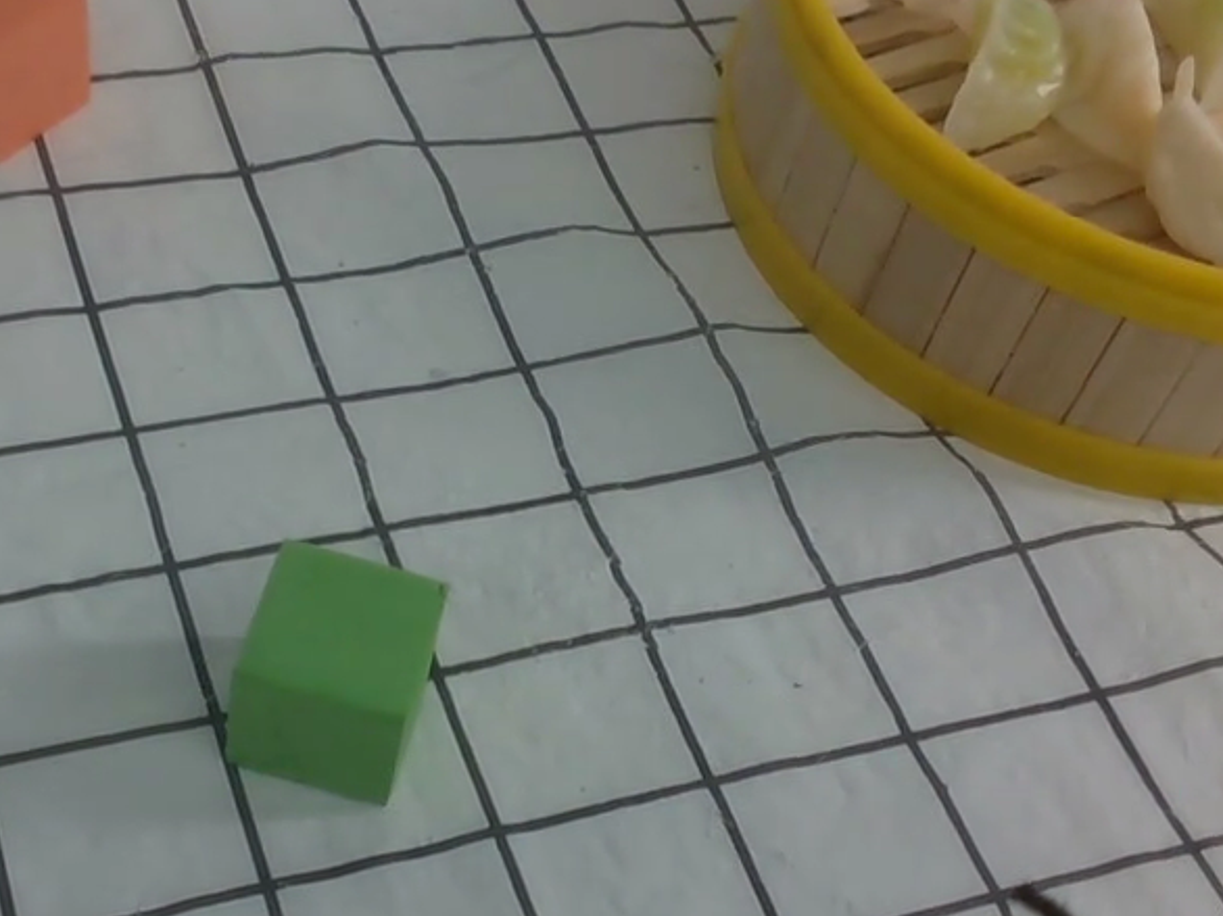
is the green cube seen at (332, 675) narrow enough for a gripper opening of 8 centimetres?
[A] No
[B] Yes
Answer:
[B]
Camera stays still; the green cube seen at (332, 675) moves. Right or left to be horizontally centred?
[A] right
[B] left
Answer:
[A]
